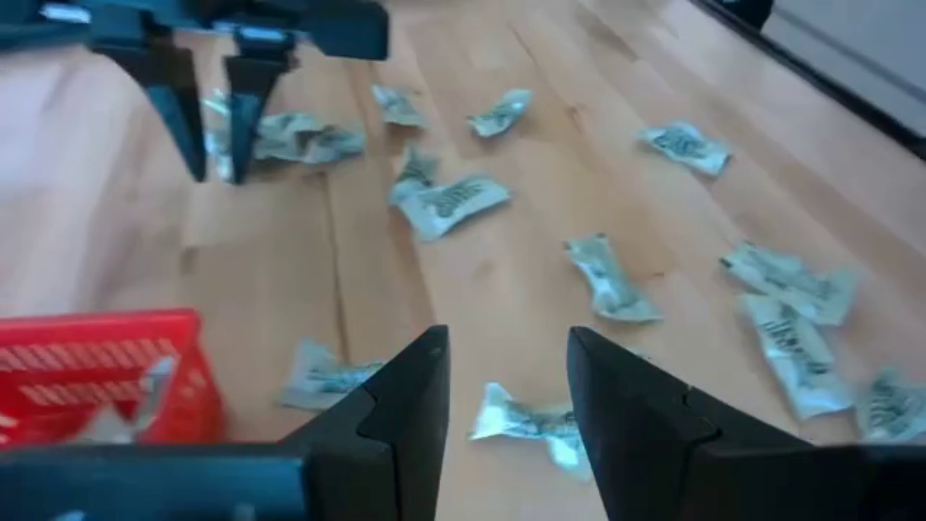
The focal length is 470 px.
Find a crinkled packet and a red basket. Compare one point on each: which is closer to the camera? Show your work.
Crinkled packet: pixel (622, 304), depth ~ 22.5 cm
Red basket: pixel (75, 356), depth ~ 18.2 cm
Comparison: 18.2 < 22.5
Closer to the camera: red basket
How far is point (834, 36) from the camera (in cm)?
179.3
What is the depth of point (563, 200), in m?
0.28
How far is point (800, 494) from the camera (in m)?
0.04
